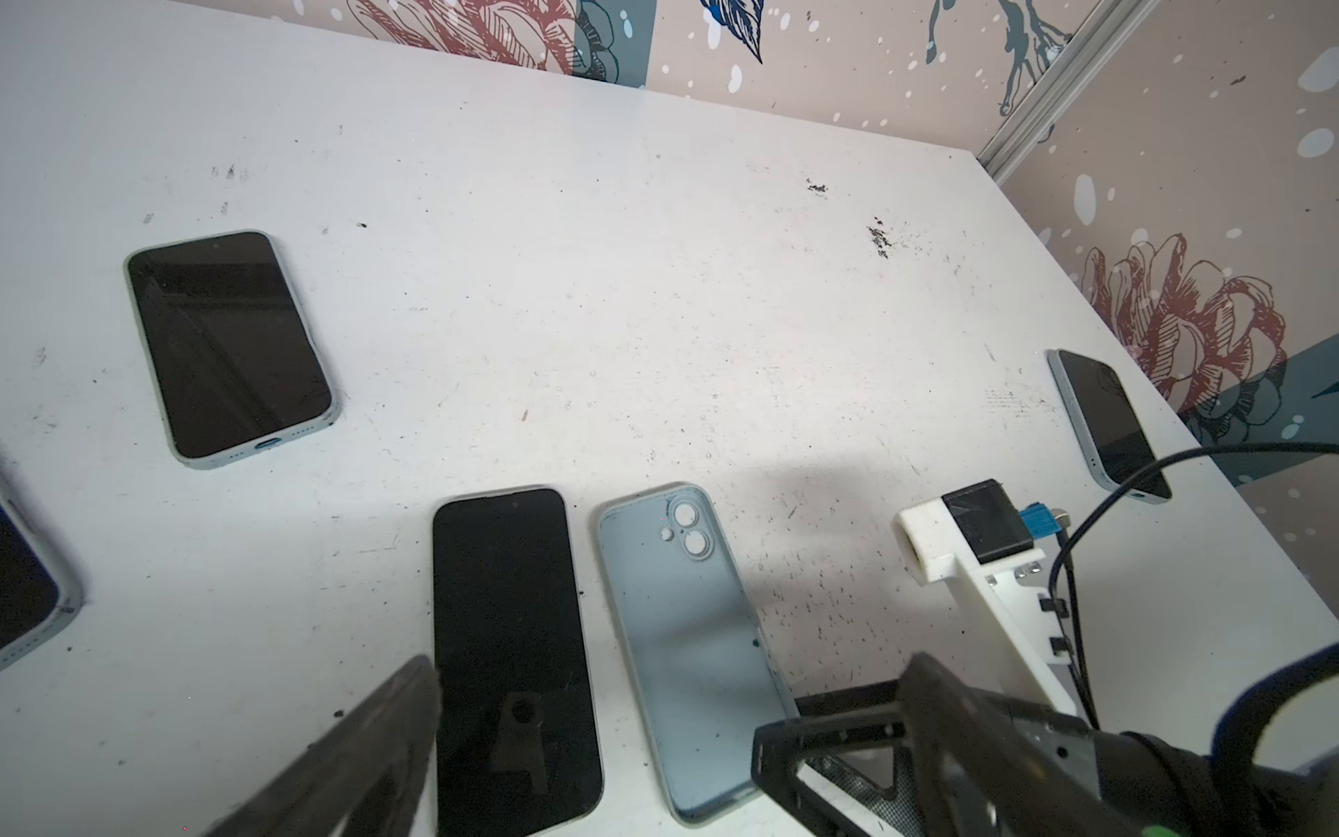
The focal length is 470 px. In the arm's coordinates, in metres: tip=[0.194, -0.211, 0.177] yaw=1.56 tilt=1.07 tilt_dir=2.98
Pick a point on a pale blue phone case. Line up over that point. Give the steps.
Pale blue phone case: at (708, 684)
Spot straight below the gripper: (568, 718)
Error right in the image ≈ 0.074 m
Error up in the image ≈ 0.015 m
Image right, in the arm's axes = (cos(yaw), sin(yaw)) = (cos(1.56), sin(1.56)) = (0.011, 1.000)
Image up, in the arm's axes = (-sin(yaw), cos(yaw)) = (-1.000, 0.011)
Move = error right × image right + error up × image up = 0.074 × (0.011, 1.000) + 0.015 × (-1.000, 0.011) = (-0.014, 0.074) m
Target = tip + move = (0.194, -0.211) + (-0.014, 0.074) = (0.180, -0.137) m
Length of the move = √((-0.014)² + 0.074²) = 0.075 m
Lined up before moving (within 0.02 m)? 0.075 ≥ 0.02, so no
